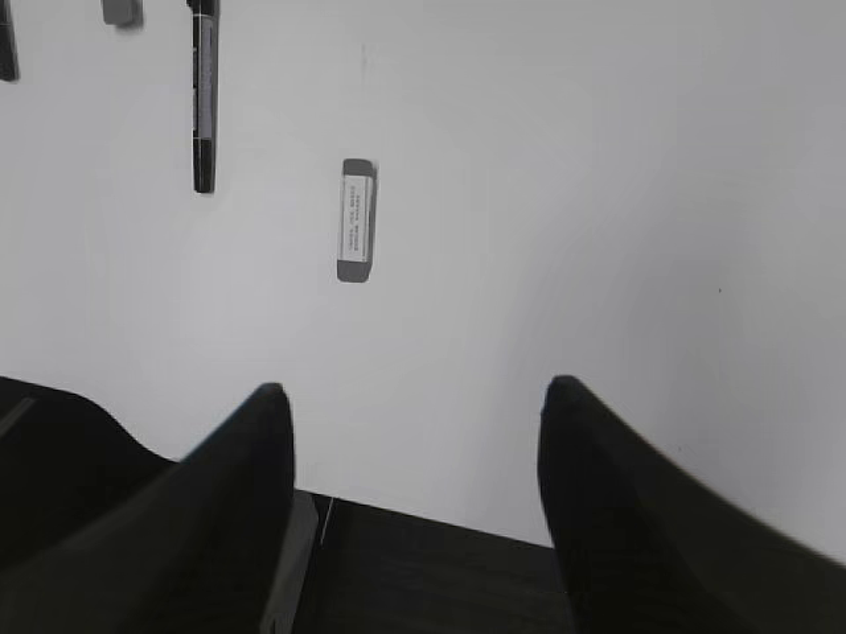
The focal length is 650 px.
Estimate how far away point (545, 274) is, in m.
0.35
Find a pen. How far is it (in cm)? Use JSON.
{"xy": [205, 93], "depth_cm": 33.9}
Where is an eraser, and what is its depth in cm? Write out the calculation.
Pixel: (354, 219)
Opposite edges: (353, 283), (360, 159)
Span in pixels = sqrt((360 - 353)**2 + (283 - 159)**2) = 124 px
Real span ~ 6.6 cm
Distance from the camera = focal length * real span / span in pixels = 650 * 6.6 / 124 = 34.6 cm
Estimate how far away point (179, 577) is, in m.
0.07
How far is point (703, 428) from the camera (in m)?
0.35
